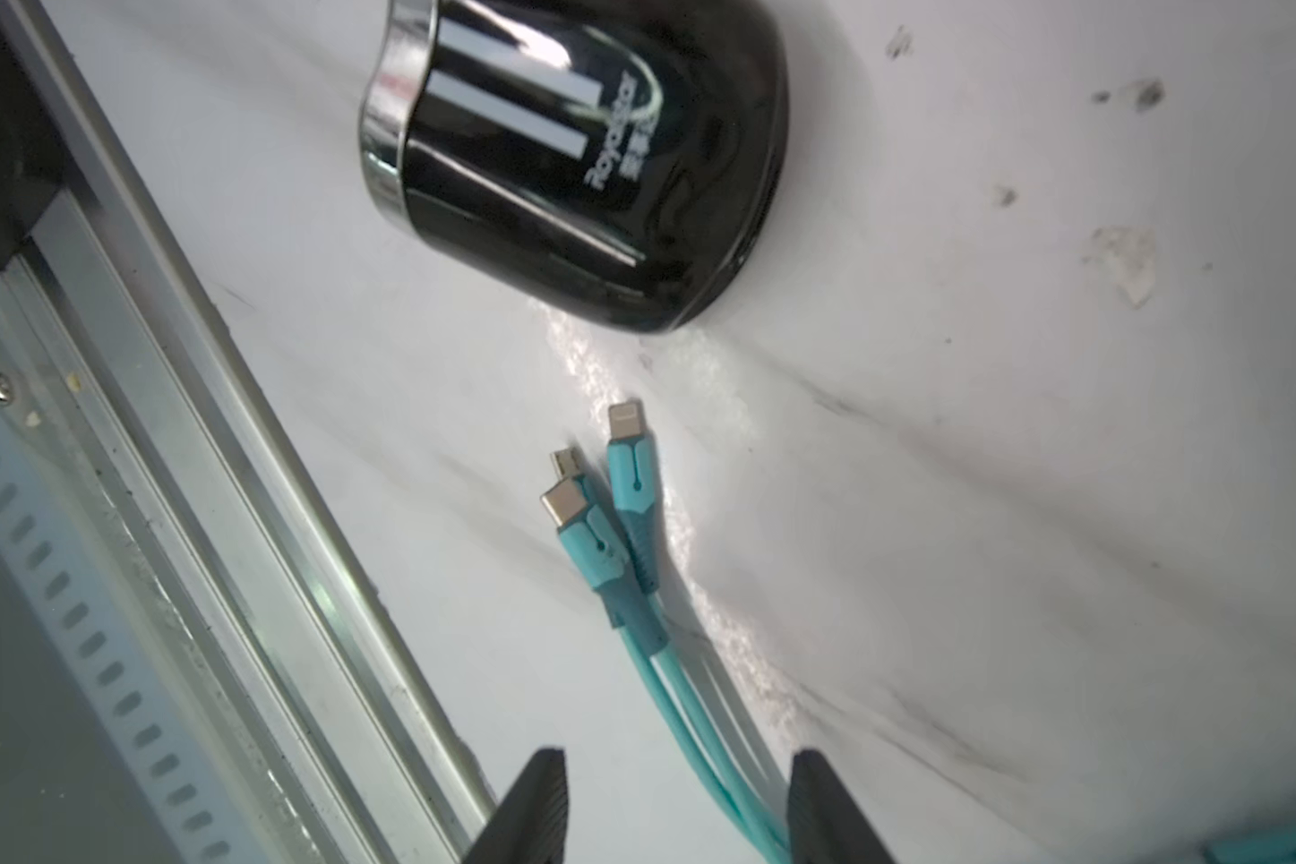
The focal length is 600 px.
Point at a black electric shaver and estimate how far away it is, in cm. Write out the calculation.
Position in the image: (574, 130)
Endpoints: (371, 82), (780, 162)
Size in pixels = sqrt((780 - 371)**2 + (162 - 82)**2) = 417 px
Actual size ~ 6.6 cm
Depth = focal length * actual size / size in pixels = 600 * 6.6 / 417 = 9.5 cm
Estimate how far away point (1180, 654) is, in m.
0.109
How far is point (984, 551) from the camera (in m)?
0.115
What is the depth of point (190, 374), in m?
0.167
